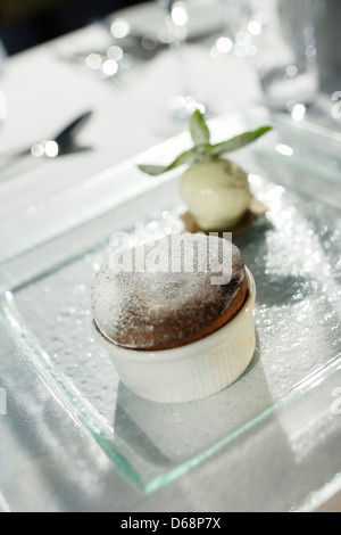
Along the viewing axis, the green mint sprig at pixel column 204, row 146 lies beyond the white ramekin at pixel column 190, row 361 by 0.11 m.
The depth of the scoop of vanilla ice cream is 0.55 m.
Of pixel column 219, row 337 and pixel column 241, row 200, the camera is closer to pixel column 219, row 337.
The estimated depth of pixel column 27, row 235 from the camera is 0.60 m.
